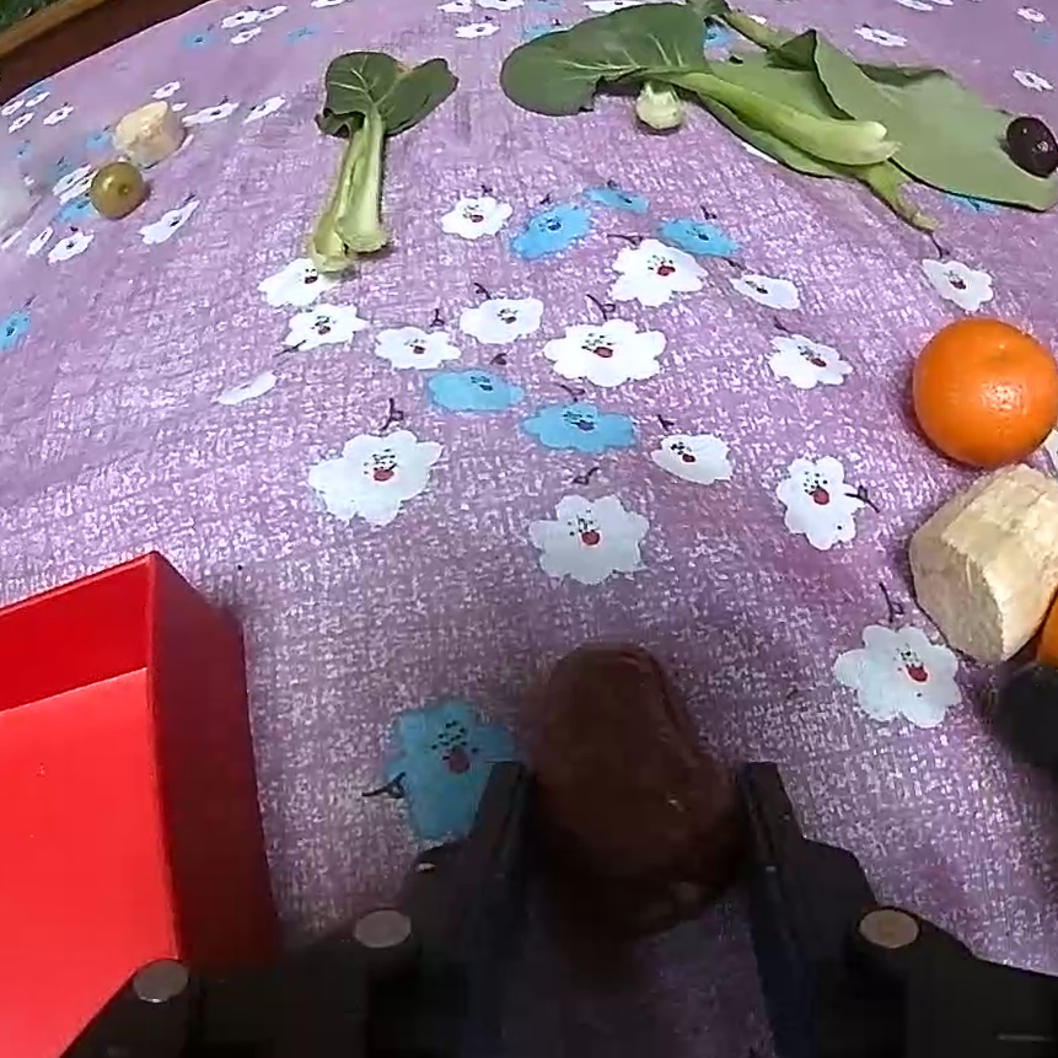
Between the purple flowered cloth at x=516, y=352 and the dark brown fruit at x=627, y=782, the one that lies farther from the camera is the purple flowered cloth.
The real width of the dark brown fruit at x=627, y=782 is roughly 2.9 centimetres.
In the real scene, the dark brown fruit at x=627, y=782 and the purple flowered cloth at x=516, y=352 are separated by 11.4 centimetres, point to point.
